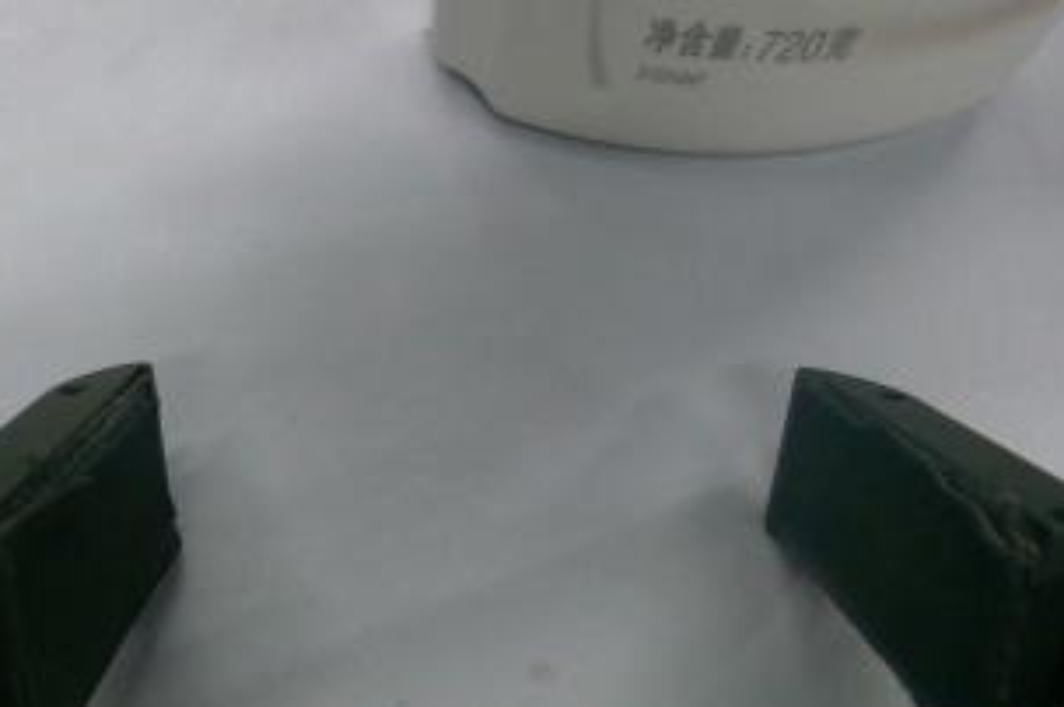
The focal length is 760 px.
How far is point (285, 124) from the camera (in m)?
0.132
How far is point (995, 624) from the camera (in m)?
0.061
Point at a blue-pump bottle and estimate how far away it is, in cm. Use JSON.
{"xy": [733, 68], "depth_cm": 10.9}
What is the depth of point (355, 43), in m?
0.140
